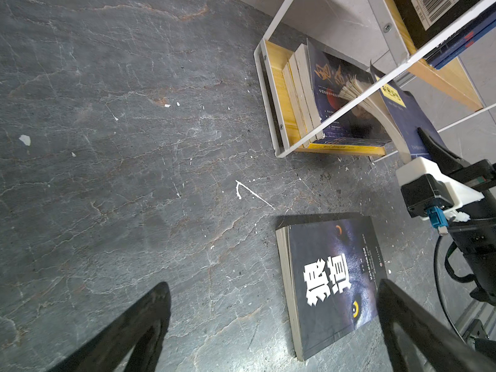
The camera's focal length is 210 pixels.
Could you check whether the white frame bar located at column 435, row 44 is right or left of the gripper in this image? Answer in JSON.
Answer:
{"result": "right"}
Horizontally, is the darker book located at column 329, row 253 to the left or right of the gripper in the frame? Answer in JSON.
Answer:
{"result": "right"}
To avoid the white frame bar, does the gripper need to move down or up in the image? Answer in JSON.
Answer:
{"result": "down"}
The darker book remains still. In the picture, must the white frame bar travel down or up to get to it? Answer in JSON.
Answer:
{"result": "down"}
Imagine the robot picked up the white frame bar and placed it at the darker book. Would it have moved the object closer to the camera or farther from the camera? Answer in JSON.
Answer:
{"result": "farther"}
